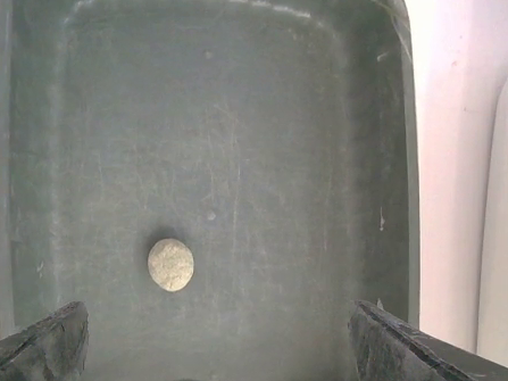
Distance, please: fingertips to the grey tray located at (x=226, y=119).
=> 21.5 centimetres.
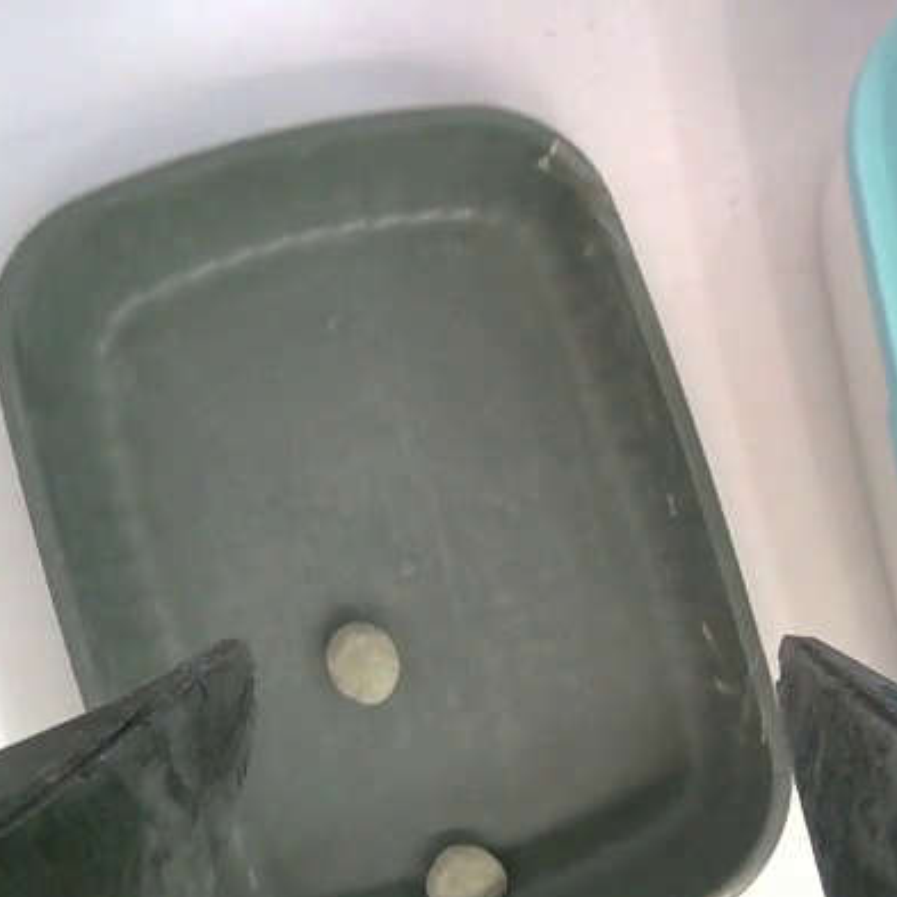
Distance, please: fingertips to the grey tray located at (x=334, y=375).
=> 29.1 centimetres.
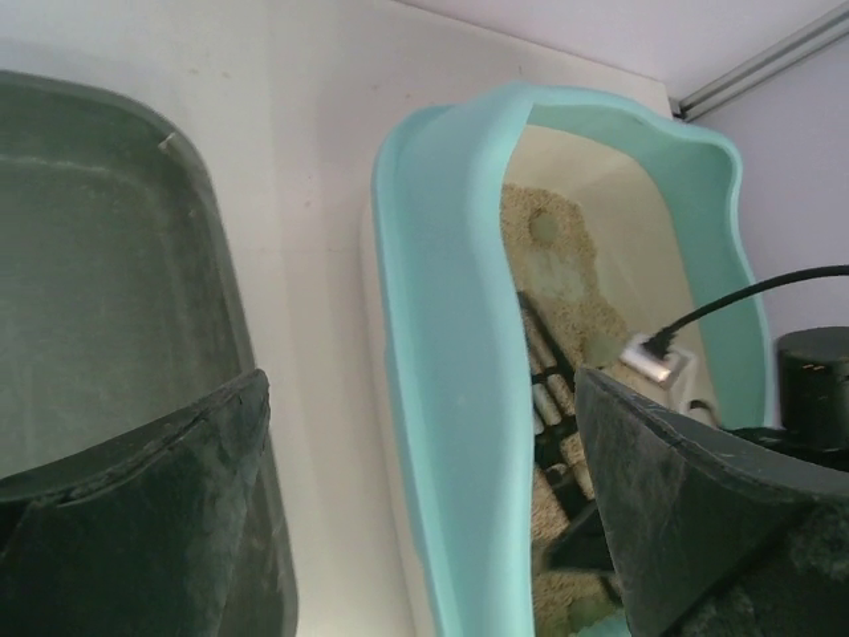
Distance, please: fingertips to the litter box located at (x=653, y=179).
=> 42.5 centimetres.
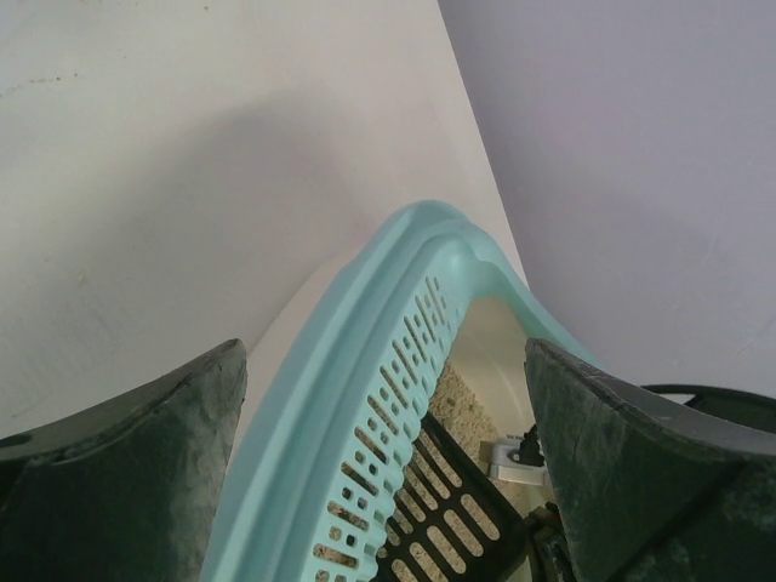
Distance, please: fingertips to the litter box located at (x=365, y=338).
=> 5.7 centimetres.
